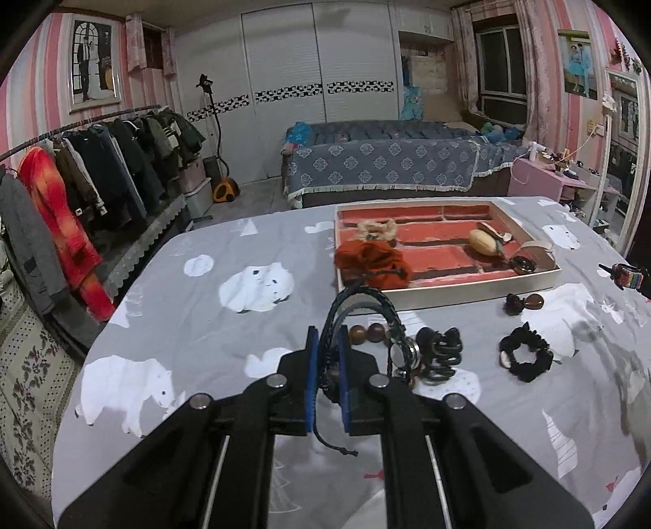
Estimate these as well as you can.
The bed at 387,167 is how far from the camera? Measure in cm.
140
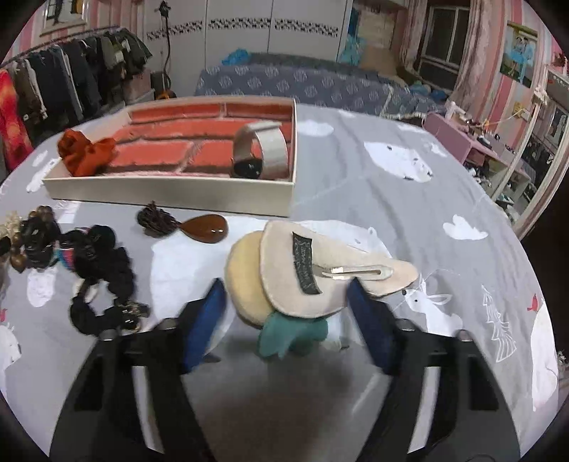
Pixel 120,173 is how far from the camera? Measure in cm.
21
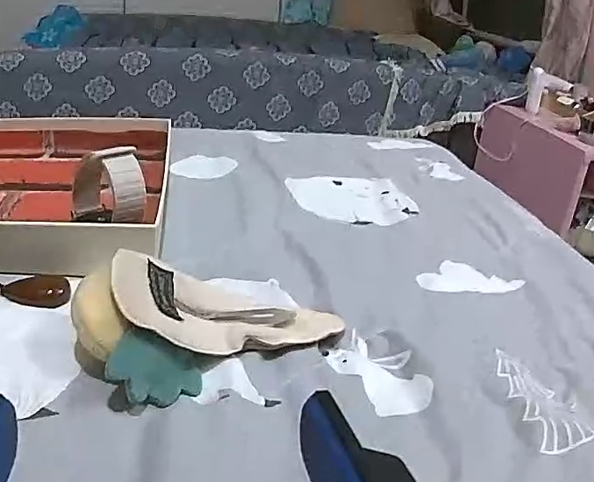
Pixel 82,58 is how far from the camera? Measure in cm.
138
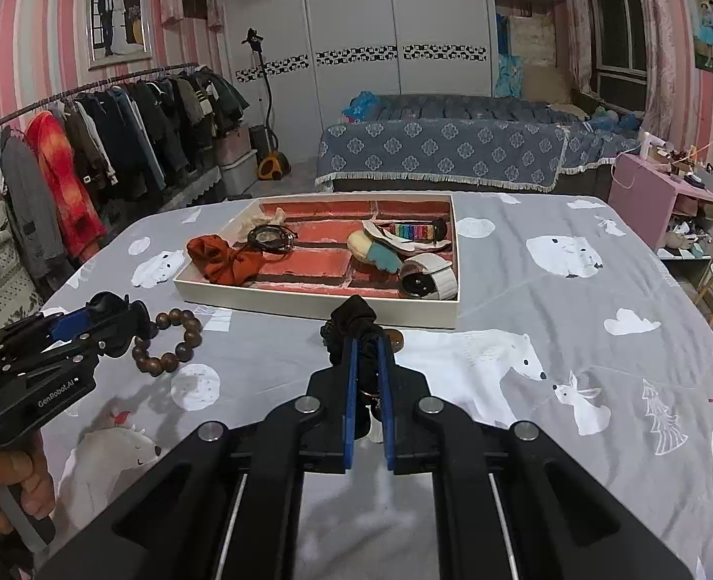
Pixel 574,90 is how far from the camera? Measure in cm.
213
